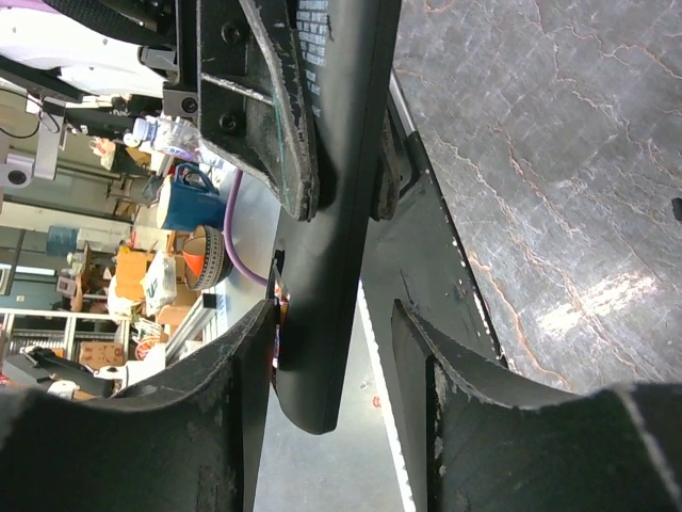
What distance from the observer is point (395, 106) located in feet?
1.367

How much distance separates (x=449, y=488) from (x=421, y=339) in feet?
0.119

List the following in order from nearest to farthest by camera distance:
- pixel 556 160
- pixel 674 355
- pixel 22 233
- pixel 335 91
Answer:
pixel 335 91 → pixel 674 355 → pixel 556 160 → pixel 22 233

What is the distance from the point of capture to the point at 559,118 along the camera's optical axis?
0.272m

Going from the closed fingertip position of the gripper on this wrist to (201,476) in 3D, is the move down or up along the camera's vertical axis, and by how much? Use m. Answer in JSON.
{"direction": "down", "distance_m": 0.017}

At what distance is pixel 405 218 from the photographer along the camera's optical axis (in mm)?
378

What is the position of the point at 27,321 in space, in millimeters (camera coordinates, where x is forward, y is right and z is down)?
(3603, -2729, 568)

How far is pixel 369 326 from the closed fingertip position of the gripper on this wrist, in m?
0.253

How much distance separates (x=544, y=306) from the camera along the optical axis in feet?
0.861

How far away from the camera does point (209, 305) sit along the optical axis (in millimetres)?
747

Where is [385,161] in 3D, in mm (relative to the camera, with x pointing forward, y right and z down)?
(107, 12, -24)

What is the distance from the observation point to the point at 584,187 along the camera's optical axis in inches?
9.94

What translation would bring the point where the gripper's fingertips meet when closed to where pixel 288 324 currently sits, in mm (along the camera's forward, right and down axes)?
(-22, -13, 3)

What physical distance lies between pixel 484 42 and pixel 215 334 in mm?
615

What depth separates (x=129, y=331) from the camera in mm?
3527

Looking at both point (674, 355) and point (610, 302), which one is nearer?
point (674, 355)

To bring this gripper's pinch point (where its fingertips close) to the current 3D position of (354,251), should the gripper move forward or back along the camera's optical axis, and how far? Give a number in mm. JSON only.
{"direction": "back", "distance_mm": 39}

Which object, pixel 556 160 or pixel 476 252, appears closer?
pixel 556 160

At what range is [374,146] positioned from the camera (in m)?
0.100

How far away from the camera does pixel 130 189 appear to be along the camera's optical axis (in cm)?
490.4

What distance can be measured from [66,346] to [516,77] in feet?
13.695

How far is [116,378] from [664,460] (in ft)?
3.352

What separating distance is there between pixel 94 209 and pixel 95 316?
157.1cm

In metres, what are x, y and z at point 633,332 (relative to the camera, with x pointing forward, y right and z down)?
(0.220, 0.157, 0.040)

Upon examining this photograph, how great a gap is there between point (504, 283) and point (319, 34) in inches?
9.24

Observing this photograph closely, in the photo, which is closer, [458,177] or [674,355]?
[674,355]

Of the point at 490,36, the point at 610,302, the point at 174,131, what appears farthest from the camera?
the point at 174,131
